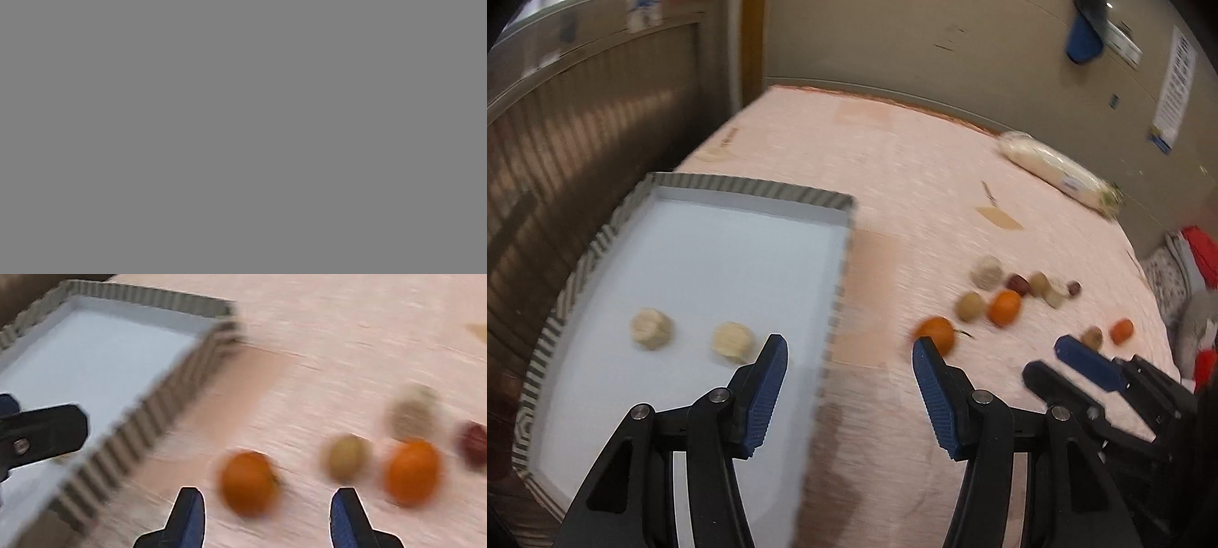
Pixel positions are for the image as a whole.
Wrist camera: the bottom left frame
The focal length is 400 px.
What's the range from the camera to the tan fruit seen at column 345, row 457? Estimated at 19.4 centimeters.
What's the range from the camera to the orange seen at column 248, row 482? Estimated at 18.4 centimeters.
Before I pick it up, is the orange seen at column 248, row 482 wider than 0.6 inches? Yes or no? yes
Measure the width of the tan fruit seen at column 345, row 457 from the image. Looks like 2.2 centimeters.
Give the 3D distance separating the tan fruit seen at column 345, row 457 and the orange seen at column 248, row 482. I'd say 5.0 centimeters.
